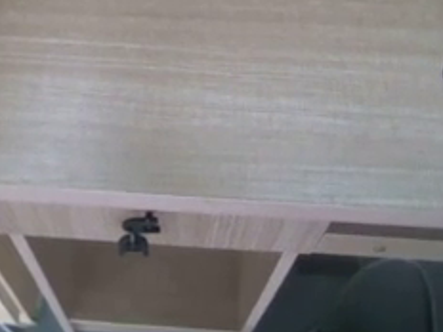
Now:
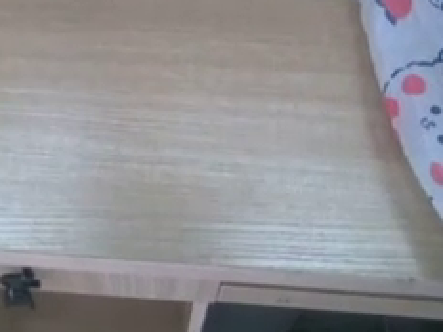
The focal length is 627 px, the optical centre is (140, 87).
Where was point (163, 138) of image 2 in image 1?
[276, 89]
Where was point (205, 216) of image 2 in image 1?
[325, 160]
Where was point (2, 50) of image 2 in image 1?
[112, 9]
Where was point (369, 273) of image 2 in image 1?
out of view
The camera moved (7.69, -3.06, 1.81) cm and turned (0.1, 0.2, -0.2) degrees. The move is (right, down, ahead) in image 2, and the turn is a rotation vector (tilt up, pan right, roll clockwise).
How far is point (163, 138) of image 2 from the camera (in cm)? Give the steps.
Same point in image 1: (276, 89)
Lens distortion: small
Without the rotation = (276, 89) rotated by (-0.1, -0.2, 0.2) degrees = (274, 91)
Disparity in x = 274 - 163 = 111 px
Pixels from centre = 274 - 140 = 134 px
Depth = (focal length * move right - pixels from centre * move ahead) / disparity = (627 * 7.69 - 134 * 1.81) / 111 = (4821.63 - 242.54) / 111 = 4579.09 / 111 = 41.3 cm
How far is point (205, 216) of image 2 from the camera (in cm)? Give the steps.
Same point in image 1: (325, 160)
Lens distortion: small
Without the rotation = (325, 160) rotated by (-0.1, -0.2, 0.2) degrees = (322, 162)
Disparity in x = 322 - 205 = 117 px
Pixels from centre = 322 - 140 = 182 px
Depth = (focal length * move right - pixels from centre * move ahead) / disparity = (627 * 7.69 - 182 * 1.81) / 117 = (4821.63 - 329.42) / 117 = 4492.21 / 117 = 38.4 cm
